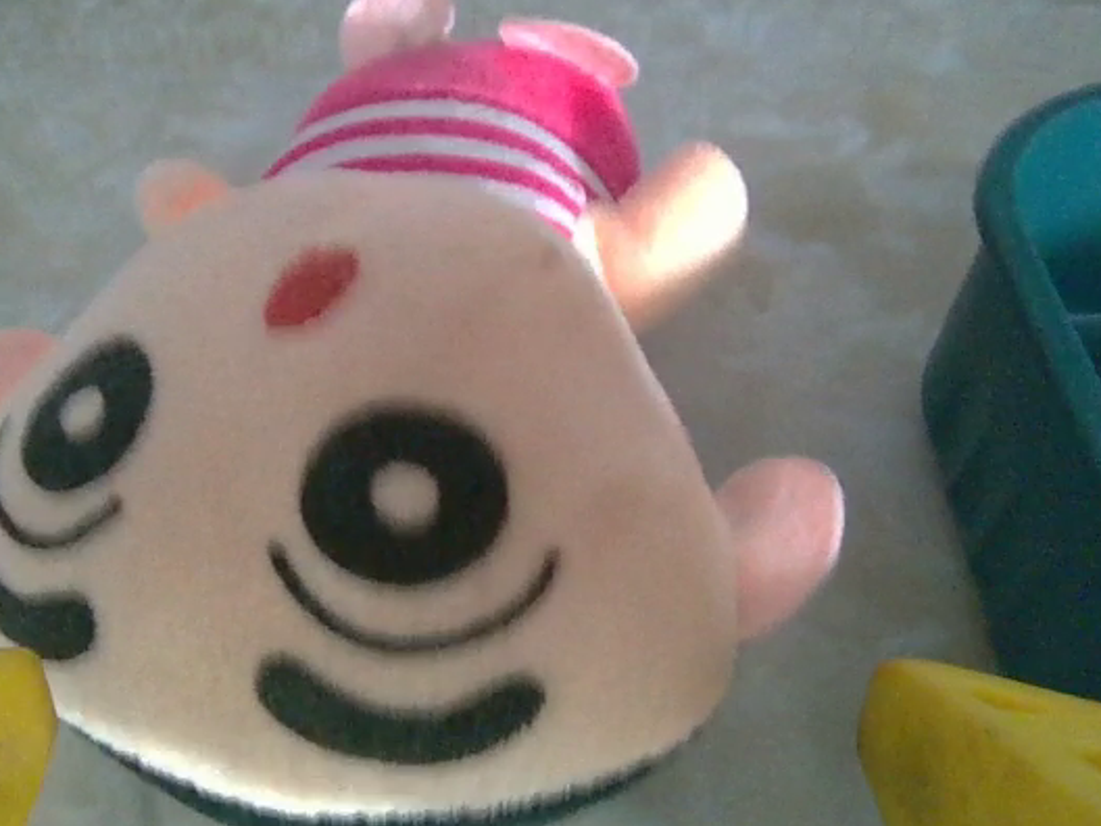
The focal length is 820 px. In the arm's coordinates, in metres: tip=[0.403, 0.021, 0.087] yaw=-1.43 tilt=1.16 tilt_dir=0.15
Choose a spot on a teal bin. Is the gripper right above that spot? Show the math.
Teal bin: at (1024, 397)
Going straight down, the gripper lands at: (454, 698)
Gap right in the image ~ 0.096 m
Gap up in the image ~ 0.055 m
Image right, in the arm's axes = (cos(yaw), sin(yaw)) = (cos(-1.43), sin(-1.43)) = (0.140, -0.990)
Image up, in the arm's axes = (-sin(yaw), cos(yaw)) = (0.990, 0.140)
Move = gap right * image right + gap up * image up = 0.096 * (0.140, -0.990) + 0.055 * (0.990, 0.140) = (0.068, -0.087) m
Goal = tip + move = (0.403, 0.021) + (0.068, -0.087) = (0.471, -0.066) m
Distance to move = sqrt(0.068**2 + (-0.087)**2) = 0.110 m
Lined up (within 0.02 m)? 0.110 >= 0.02, so no
